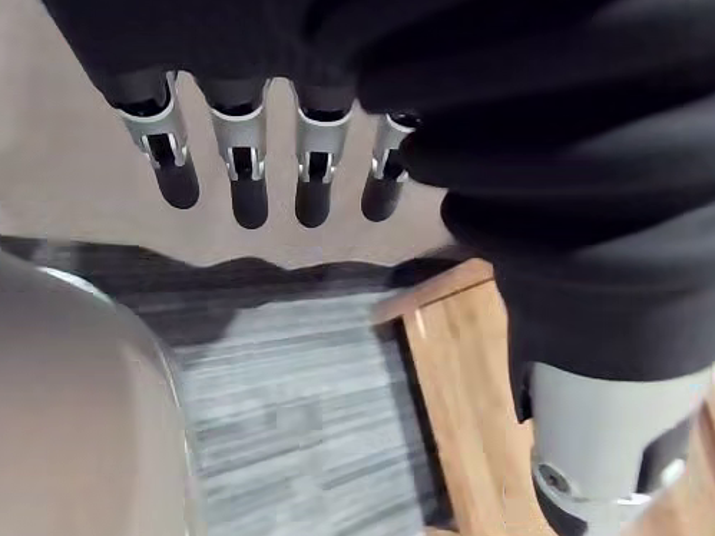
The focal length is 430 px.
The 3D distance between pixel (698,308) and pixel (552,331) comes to 20 mm.
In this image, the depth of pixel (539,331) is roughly 79 mm.
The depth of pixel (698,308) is 65 mm.
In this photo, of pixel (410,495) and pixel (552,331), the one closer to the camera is pixel (552,331).
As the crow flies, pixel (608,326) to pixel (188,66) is 93 mm.
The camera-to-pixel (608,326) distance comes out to 72 mm.
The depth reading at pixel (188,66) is 90 mm.
